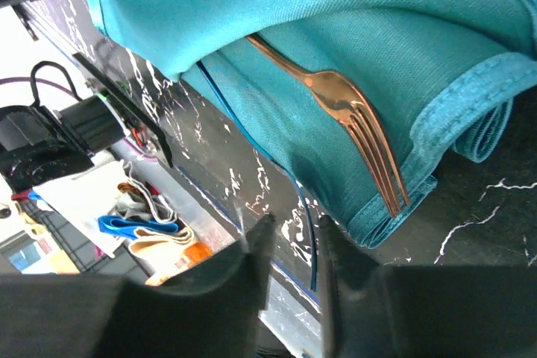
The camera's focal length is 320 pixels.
side shift to align with the thin copper-toned utensil: 2 centimetres right
camera depth of the thin copper-toned utensil: 12 centimetres
